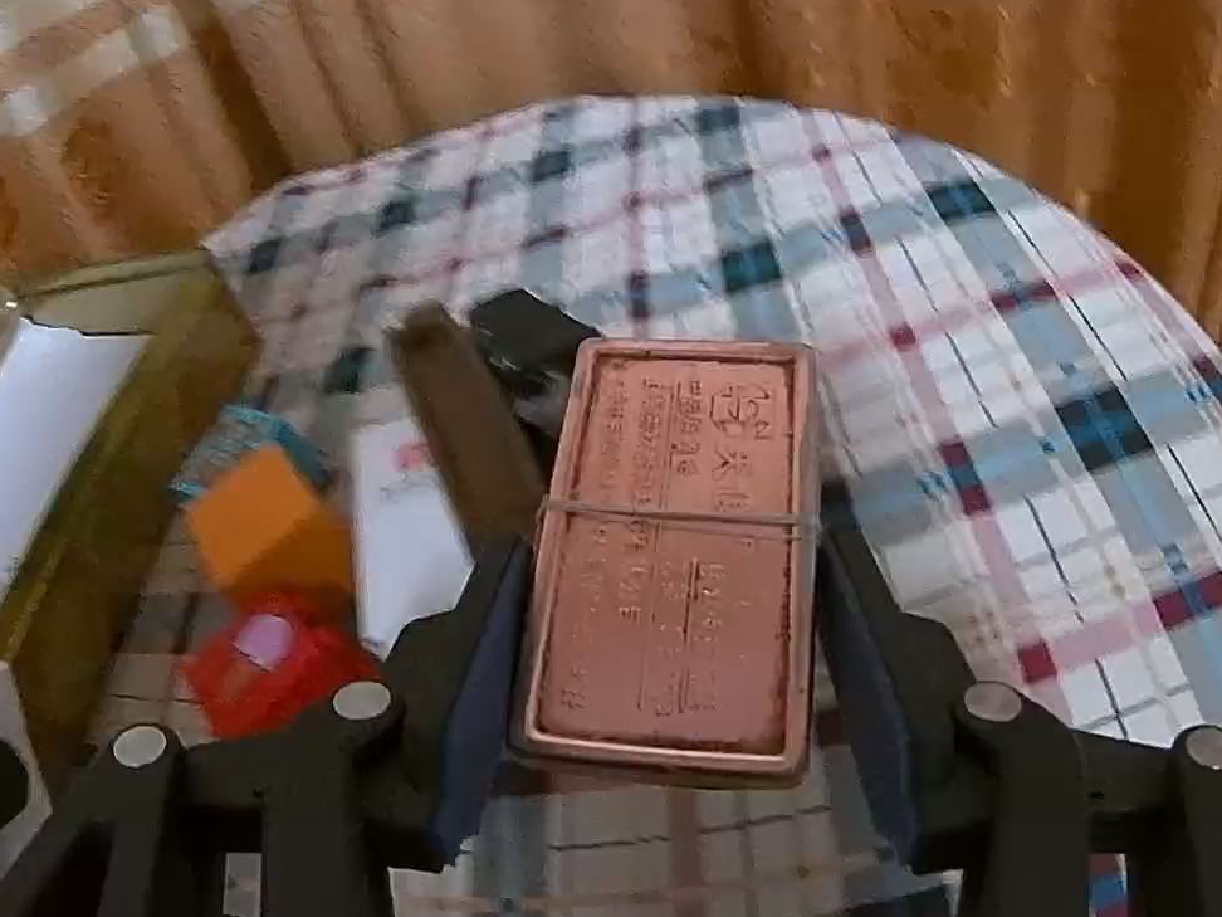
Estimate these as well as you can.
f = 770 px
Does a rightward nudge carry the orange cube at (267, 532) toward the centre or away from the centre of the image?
toward the centre
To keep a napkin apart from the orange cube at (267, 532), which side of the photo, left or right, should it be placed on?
right
